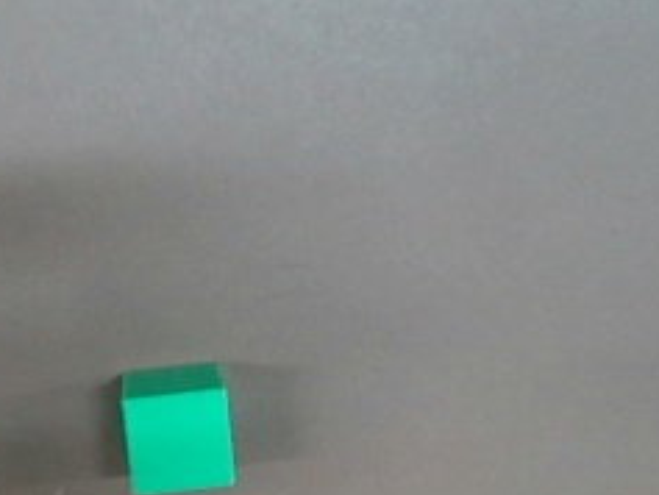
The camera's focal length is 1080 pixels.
> Teleop here, how wide is the green cube at [179, 432] so I can set the jaws, in centimeters? Digits only.
3.9
